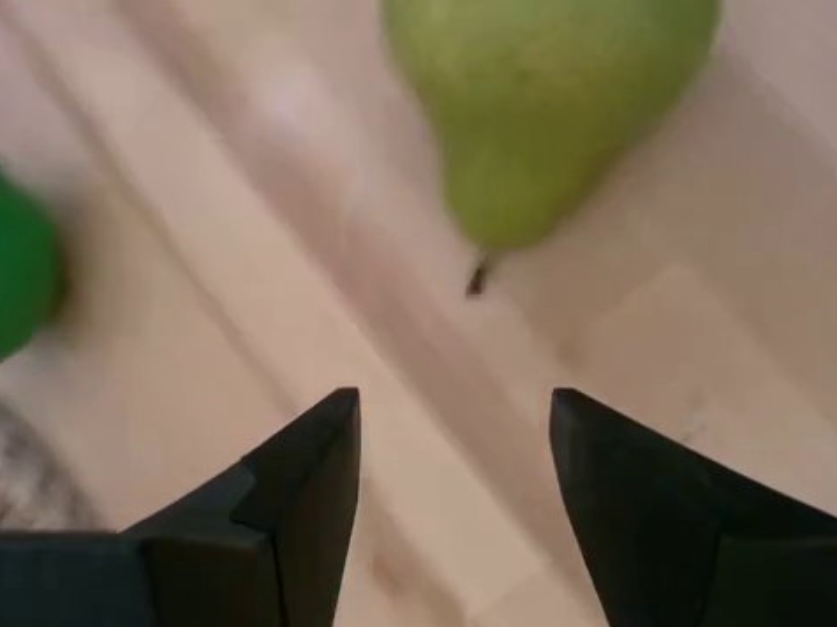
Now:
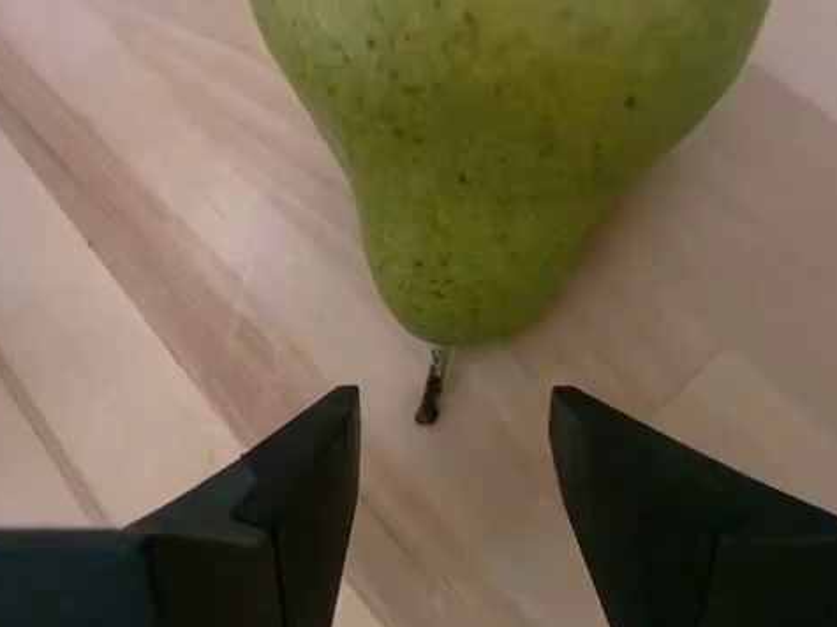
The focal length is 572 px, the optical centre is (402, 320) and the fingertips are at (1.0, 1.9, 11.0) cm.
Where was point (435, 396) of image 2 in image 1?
[479, 278]
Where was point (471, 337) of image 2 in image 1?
[508, 246]
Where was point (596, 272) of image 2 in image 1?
[597, 200]
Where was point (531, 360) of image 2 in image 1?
[546, 259]
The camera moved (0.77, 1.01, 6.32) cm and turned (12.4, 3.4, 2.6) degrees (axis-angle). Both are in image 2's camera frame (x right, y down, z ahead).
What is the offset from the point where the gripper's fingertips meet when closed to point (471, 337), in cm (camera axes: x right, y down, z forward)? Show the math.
In image 1: (508, 246)
Lens distortion: small
Without the rotation = (508, 246) rotated by (-12.4, -3.4, -2.6) degrees = (472, 367)
Parallax in y = 367 - 337 = 30 px
Pixels from centre = 367 - 320 = 47 px
Depth = (focal length · move down - pixels from centre · move ahead) / parallax = (572 · 1.01 - 47 · 6.32) / 30 = (577.72 - 297.04) / 30 = 280.68 / 30 = 9.4 cm
Right of the camera = (x - centre x) · depth / focal length = (471 - 402) · 9.4 / 572 = 1.1 cm
Down from the camera = (y - centre y) · depth / focal length = (337 - 320) · 9.4 / 572 = 0.3 cm
Offset = (right, down, depth) - fingertips = (1.1, 0.3, 9.4) - (1.0, 1.9, 11.0) = (0.1, -1.6, -1.6) cm
Between the fingers? no
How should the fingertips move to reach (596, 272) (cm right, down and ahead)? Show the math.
In image 1: (597, 200)
Lens distortion: small
Without the rotation = (597, 200) rotated by (-12.4, -3.4, -2.6) degrees = (553, 319)
Parallax in y = 319 - 272 = 47 px
Pixels from centre = 319 - 320 = -1 px
Depth = (focal length · move down - pixels from centre · move ahead) / parallax = (572 · 1.01 - (-1) · 6.32) / 47 = (577.72 - (-6.32)) / 47 = 584.04 / 47 = 12.4 cm
Right of the camera = (x - centre x) · depth / focal length = (596 - 402) · 12.4 / 572 = 4.2 cm
Down from the camera = (y - centre y) · depth / focal length = (272 - 320) · 12.4 / 572 = -1.0 cm
Offset = (right, down, depth) - fingertips = (4.2, -1.0, 12.4) - (1.0, 1.9, 11.0) = (3.2, -2.9, 1.4) cm
Between the fingers? no
